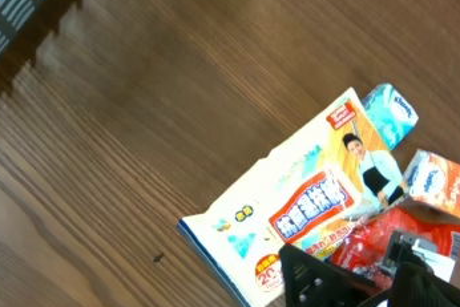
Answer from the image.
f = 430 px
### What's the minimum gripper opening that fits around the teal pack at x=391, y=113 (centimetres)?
5.7 centimetres.

